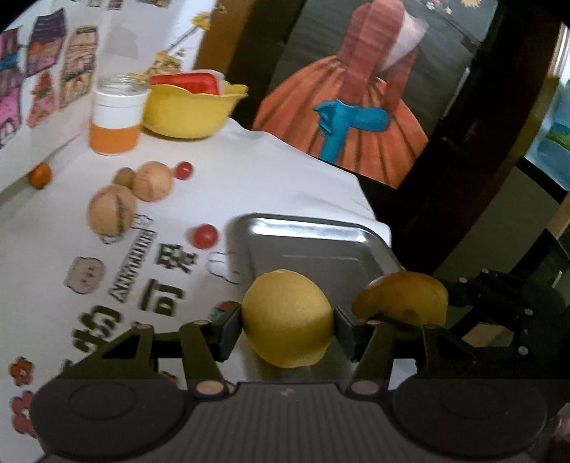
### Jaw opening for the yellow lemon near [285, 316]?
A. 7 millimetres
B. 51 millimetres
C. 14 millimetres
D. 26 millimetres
B. 51 millimetres

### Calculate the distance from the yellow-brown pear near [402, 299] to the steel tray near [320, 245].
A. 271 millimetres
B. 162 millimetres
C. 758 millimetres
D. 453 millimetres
B. 162 millimetres

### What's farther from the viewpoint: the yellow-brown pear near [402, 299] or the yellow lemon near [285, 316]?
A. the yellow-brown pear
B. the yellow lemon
A. the yellow-brown pear

